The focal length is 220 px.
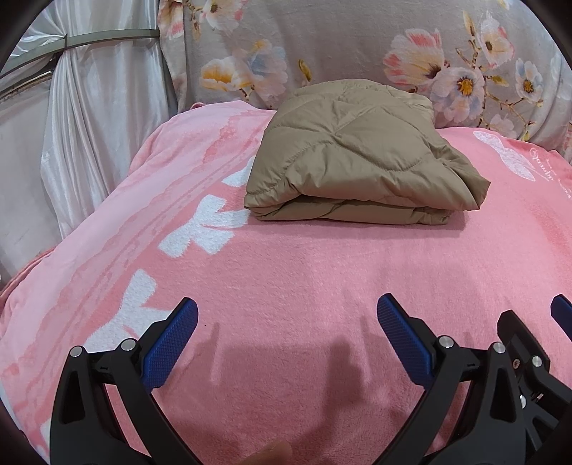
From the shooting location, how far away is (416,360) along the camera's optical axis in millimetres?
63

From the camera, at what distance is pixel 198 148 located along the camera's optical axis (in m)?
0.46

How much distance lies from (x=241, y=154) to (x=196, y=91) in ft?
1.30

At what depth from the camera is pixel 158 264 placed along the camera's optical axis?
20.6cm

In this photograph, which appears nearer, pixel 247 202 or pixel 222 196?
pixel 247 202

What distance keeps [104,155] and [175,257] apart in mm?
441

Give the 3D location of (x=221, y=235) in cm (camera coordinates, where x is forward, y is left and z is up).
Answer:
(23.5, 7.1, -0.4)

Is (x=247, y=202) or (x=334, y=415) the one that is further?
(x=247, y=202)

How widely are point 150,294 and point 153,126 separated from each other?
60.4cm

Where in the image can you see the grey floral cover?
[340, 39]

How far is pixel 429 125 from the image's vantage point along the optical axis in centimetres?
20.9

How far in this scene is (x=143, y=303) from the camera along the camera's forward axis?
0.17m

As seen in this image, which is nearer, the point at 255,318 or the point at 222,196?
the point at 255,318

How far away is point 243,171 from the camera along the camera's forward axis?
1.187 feet

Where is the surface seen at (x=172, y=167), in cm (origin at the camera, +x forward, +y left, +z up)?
(43.9, 25.7, 14.8)

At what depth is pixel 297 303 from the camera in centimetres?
16.1

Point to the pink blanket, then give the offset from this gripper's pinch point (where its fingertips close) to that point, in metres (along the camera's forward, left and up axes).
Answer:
(286, 279), offset (0.049, -0.001, -0.004)

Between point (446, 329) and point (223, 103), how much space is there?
750mm

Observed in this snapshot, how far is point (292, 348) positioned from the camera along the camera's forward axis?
5.20 inches
